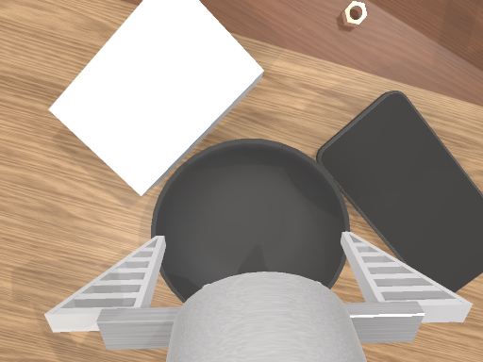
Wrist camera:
Prompt: How far must the arm move sideways so the gripper is aligned with the phone (m)?
Response: Measured left/right from the fingertips, the phone sits 0.115 m right.

Prompt: How far should the hand move laterally to line up with the box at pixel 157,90 (m)?
Response: Lining my fingers up with the box takes a sideways move of 0.053 m left.

Prompt: Describe the move, relative to the hand, that would put the fingertips at the nut. Give it in m.
Response: Getting the fingertips onto the nut requires moving 0.074 m right, 0.099 m up and 0.108 m forward.

Prompt: What movement along the gripper's own three axes takes its tips to the spot at pixel 419,138 (m)?
Response: Measured from the fingertips in the gripper frame, the spot at pixel 419,138 lies 0.118 m right, 0.023 m up and 0.077 m forward.

Prompt: Would moving the gripper 0.05 m in its pointing direction leave it still before the bowl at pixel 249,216? Yes or no?
Response: Yes.

Prompt: Should the end effector go left or right so it's aligned with the spot at pixel 261,218?
Response: The lateral correction needed for the spot at pixel 261,218 is to the right.

